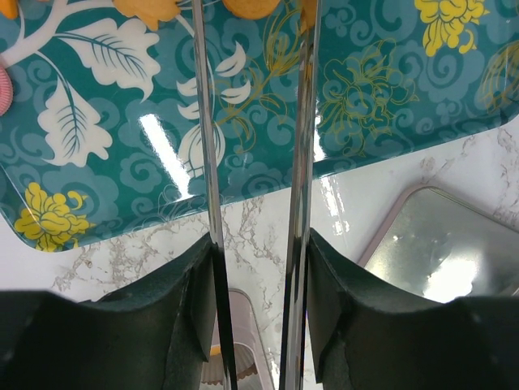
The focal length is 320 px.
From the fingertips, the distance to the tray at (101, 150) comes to 13.7 cm.
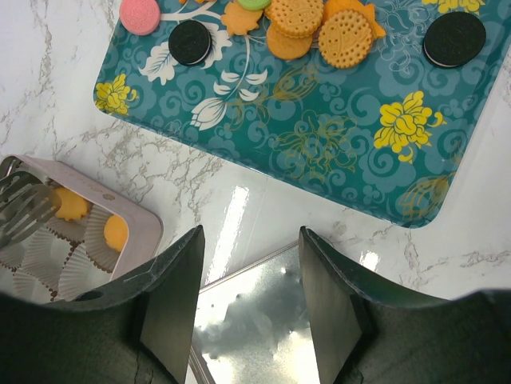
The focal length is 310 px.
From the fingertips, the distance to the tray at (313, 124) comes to 18.5 cm.
